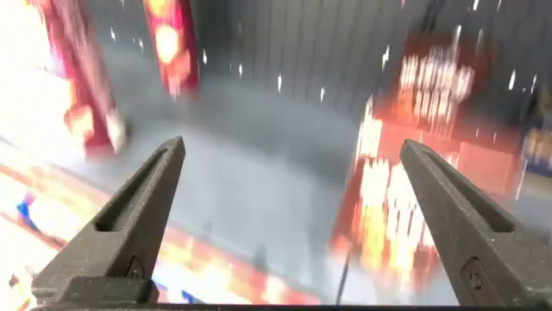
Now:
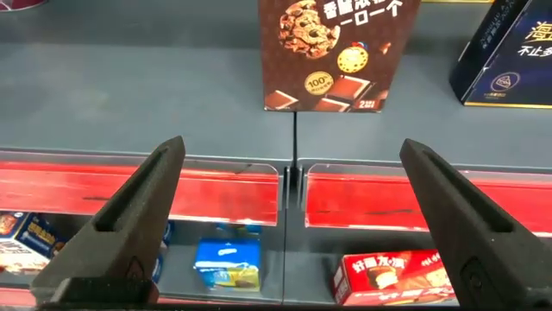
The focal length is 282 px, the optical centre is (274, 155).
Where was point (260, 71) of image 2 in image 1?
[333, 207]
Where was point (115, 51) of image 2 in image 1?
[233, 150]
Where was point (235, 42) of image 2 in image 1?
[321, 170]
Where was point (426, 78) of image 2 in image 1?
hidden
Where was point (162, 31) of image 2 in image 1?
[270, 141]
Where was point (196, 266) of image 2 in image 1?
out of view
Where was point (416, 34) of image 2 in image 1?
hidden
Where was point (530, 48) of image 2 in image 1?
out of view
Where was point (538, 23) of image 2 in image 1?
out of view
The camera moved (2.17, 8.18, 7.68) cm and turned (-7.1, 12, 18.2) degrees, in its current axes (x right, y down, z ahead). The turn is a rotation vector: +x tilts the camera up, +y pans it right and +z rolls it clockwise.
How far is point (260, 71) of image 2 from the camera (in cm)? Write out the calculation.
Match in image 1: (333, 207)
Lens distortion: small
Corrected for the turn = (333, 207) rotated by (7.1, -12, -18.2) degrees = (281, 160)
Parallax in y = 160 - 71 = 89 px
Pixels from centre = 160 - 155 = 5 px
Depth = (focal length × move down - pixels from centre × move ahead) / parallax = (282 × 8.18 - 5 × 7.68) / 89 = (2306.76 - 38.4) / 89 = 2268.36 / 89 = 25.5 cm
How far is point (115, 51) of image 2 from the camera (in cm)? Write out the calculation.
Match in image 1: (233, 150)
Lens distortion: small
Corrected for the turn = (233, 150) rotated by (7.1, -12, -18.2) degrees = (165, 138)
Parallax in y = 138 - 51 = 87 px
Pixels from centre = 138 - 155 = -17 px
Depth = (focal length × move down - pixels from centre × move ahead) / parallax = (282 × 8.18 - (-17) × 7.68) / 87 = (2306.76 - (-130.56)) / 87 = 2437.32 / 87 = 28.0 cm
